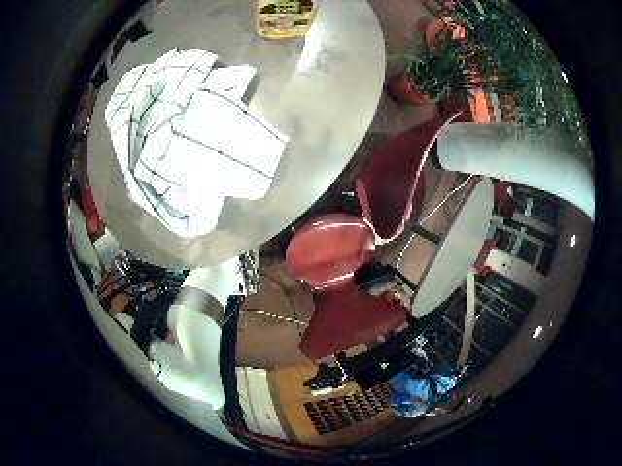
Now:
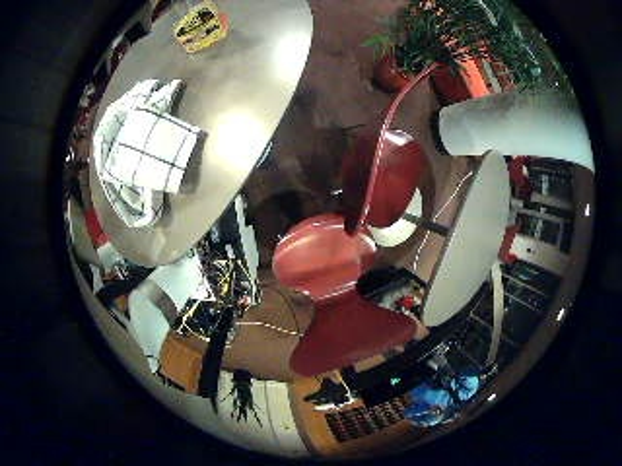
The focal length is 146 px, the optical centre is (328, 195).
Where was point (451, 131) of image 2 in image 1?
[449, 148]
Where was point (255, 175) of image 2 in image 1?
hidden
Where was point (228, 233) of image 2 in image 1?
hidden
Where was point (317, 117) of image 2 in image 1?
hidden
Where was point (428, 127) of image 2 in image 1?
hidden
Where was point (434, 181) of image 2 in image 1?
[424, 190]
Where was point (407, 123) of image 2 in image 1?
hidden
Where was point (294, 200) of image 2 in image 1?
hidden
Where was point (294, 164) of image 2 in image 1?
hidden
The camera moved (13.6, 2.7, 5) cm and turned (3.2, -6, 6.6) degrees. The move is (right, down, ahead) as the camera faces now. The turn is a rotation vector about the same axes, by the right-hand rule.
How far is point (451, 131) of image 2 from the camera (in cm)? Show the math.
In image 1: (449, 148)
Lens distortion: too large to triangulate
Depth: about 97.4 cm
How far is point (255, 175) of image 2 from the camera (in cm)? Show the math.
In image 1: hidden, so can't triangulate
Depth: about 89.1 cm
